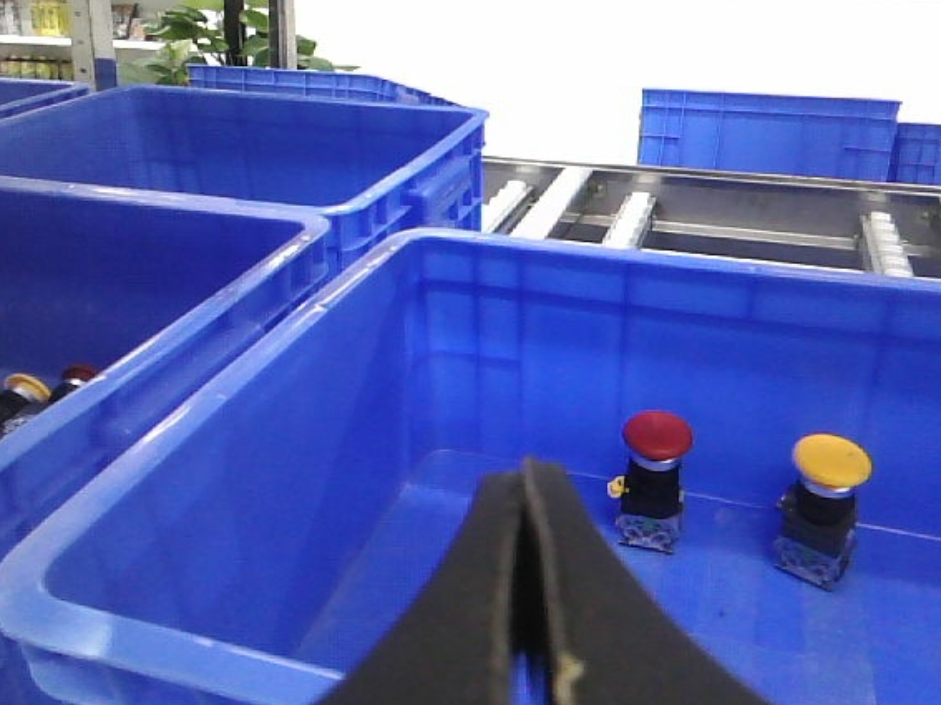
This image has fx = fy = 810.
Would a rightward swipe starting at the red button seen at <658, 433>, as seen by the camera, head toward the yellow button seen at <828, 458>?
Answer:
yes
In the picture, if the red button seen at <658, 433> slid a little to the right, would the sideways gap between the red button seen at <658, 433> and the yellow button seen at <828, 458> widen?
Answer:
no
